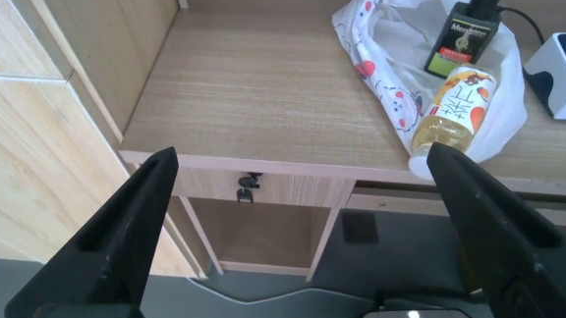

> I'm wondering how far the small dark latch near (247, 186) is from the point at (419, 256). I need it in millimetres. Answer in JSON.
{"value_mm": 843}
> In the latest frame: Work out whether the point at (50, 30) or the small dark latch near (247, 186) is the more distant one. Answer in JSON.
{"value": "small dark latch near (247, 186)"}
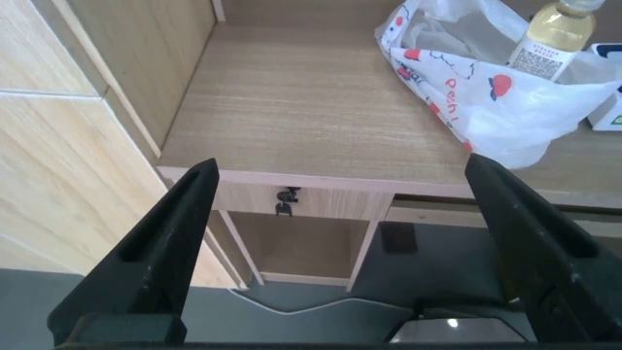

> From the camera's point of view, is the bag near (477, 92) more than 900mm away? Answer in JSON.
{"value": false}
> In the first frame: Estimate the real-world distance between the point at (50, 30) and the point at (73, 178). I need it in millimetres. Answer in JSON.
{"value_mm": 260}
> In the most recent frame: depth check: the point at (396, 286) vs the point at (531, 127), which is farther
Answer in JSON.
{"value": "point at (396, 286)"}
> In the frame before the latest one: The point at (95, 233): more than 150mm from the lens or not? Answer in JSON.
{"value": false}
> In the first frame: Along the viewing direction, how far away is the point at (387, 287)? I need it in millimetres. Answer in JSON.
{"value_mm": 1000}
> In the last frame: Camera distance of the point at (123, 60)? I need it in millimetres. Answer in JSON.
{"value_mm": 329}
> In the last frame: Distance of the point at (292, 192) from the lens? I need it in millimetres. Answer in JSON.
{"value_mm": 435}
